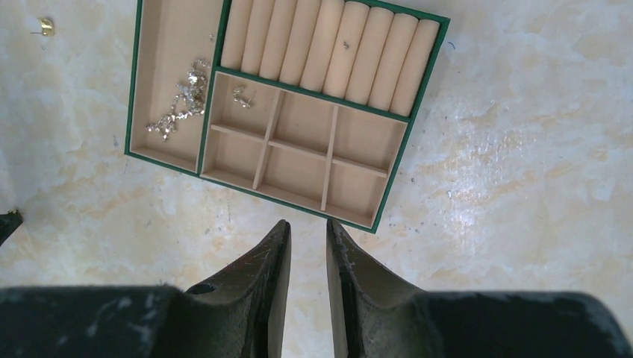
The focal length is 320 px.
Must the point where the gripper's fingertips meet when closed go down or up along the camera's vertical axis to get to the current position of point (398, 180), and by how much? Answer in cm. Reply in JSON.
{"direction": "up", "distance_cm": 2.1}

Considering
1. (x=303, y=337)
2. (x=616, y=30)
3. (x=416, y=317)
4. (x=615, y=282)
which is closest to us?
(x=416, y=317)

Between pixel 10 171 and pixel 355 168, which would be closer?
pixel 355 168

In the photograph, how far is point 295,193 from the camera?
266 millimetres

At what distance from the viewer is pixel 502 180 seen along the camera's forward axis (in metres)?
0.24

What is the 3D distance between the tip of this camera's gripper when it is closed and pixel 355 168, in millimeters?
100

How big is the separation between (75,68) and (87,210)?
135 mm

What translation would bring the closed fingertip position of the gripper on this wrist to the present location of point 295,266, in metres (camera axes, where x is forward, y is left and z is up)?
(0.143, 0.016, -0.057)

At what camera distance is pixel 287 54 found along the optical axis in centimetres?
22.7

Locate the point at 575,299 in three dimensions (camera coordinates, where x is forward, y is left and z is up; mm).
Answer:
(33, -27, -12)

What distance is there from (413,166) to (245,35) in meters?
0.16

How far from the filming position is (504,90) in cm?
22.5

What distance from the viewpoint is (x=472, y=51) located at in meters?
0.22

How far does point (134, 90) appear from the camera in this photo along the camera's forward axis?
0.825 feet

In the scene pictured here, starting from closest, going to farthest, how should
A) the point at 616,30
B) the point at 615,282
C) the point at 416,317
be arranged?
the point at 416,317, the point at 616,30, the point at 615,282

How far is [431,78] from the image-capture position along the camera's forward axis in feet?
0.76

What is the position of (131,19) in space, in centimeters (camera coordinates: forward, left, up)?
(25.9, 15.0, 13.1)

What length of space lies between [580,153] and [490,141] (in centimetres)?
6.2

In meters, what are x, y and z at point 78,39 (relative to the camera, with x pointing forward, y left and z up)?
(0.272, 0.203, 0.121)

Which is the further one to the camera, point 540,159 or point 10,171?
point 10,171

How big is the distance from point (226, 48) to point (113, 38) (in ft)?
0.37

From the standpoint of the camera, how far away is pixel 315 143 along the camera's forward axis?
25.3 cm

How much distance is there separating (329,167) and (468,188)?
10.9 centimetres

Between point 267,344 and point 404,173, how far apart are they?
0.20 metres

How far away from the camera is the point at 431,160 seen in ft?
0.81

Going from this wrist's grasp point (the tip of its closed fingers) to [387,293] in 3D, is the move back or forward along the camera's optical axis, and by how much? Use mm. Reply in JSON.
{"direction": "back", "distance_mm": 78}
